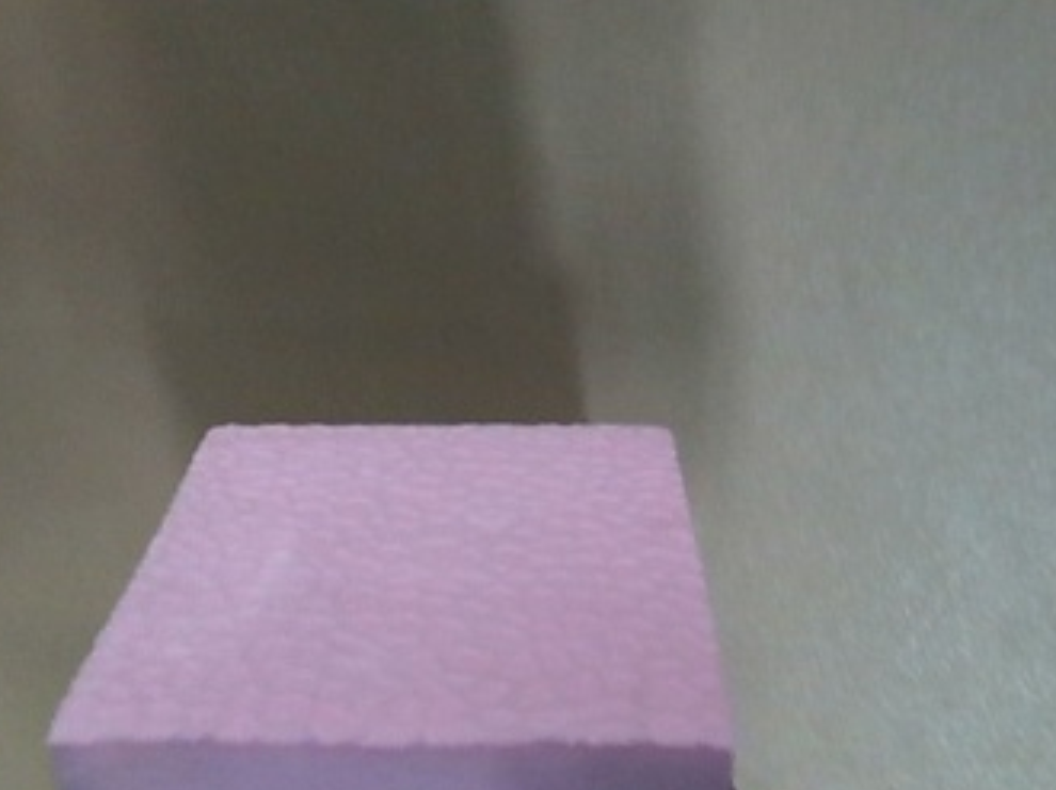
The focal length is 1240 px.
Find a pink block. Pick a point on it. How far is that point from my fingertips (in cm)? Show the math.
Where the fingertips would meet: pixel (441, 778), depth ≈ 16.4 cm
Pink block: pixel (392, 730), depth ≈ 10.4 cm
Ahead = object depth - fingertip depth = 10.4 - 16.4 = -6.0 cm
Right of the fingertips ≈ 0.0 cm
Down from the fingertips ≈ -2.6 cm
Total distance = sqrt(ahead^2 + right^2 + down^2) = sqrt((-6.0)^2 + 0.0^2 + (-2.6)^2) = 6.5 cm
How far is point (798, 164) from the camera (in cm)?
19.6
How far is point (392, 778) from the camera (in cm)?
10.4
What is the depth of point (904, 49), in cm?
19.0
